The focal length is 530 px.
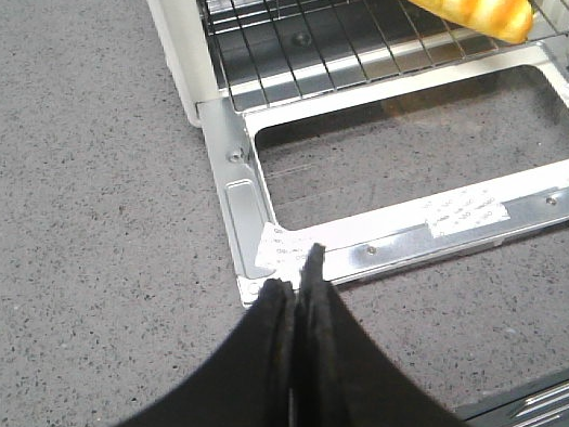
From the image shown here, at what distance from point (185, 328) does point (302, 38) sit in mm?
233

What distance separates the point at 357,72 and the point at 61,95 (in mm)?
255

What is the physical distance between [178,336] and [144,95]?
218 millimetres

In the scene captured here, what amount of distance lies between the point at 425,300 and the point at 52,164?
11.73 inches

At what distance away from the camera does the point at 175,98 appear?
17.73 inches

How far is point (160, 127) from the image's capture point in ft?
1.422

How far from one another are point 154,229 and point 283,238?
0.107 m

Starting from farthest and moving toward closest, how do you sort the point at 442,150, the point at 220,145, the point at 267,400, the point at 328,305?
the point at 442,150
the point at 220,145
the point at 328,305
the point at 267,400

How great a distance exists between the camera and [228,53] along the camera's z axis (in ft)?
1.342

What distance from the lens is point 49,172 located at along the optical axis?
1.370 ft

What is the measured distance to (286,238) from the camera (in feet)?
1.072

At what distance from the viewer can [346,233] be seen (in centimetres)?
32.6

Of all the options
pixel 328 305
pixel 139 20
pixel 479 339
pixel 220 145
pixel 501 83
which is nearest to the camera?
pixel 328 305

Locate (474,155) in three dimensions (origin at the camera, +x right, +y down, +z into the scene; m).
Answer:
(0.141, -0.043, 0.391)

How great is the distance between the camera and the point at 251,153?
0.362 metres

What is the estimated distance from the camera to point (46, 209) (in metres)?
0.399

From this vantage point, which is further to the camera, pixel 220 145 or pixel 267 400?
pixel 220 145

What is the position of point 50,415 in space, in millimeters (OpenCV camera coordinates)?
(-135, 117, 319)

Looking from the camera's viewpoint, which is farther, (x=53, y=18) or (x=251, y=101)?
(x=53, y=18)

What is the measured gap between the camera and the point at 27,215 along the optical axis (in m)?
0.398

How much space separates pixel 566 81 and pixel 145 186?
0.315m

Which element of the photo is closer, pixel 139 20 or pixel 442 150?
pixel 442 150

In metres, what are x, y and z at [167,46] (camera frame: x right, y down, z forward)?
(-0.074, -0.106, 0.336)
